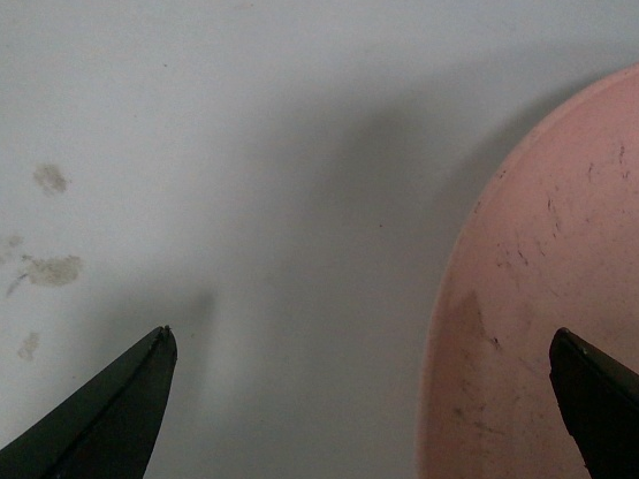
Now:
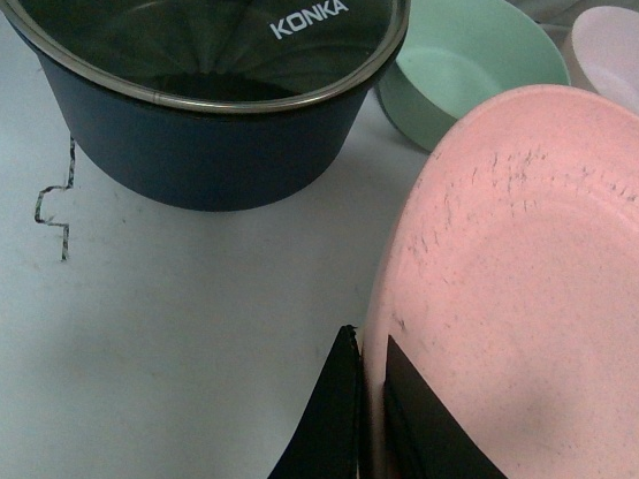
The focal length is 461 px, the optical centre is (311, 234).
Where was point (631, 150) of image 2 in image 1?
out of view
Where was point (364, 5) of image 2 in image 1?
out of view
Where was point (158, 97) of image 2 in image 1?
out of view
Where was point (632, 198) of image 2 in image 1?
out of view
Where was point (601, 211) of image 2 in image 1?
out of view
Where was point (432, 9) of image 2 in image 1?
out of view
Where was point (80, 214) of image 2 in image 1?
out of view
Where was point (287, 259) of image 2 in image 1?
out of view
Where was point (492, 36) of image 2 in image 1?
out of view
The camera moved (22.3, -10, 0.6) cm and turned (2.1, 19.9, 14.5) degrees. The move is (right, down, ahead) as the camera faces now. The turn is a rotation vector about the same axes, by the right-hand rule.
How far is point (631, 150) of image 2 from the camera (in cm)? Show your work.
Match in image 1: out of view, so can't triangulate
Depth by eye: about 17.1 cm
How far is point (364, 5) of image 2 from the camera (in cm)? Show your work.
Match in image 1: out of view, so can't triangulate
Depth by eye: about 19.5 cm
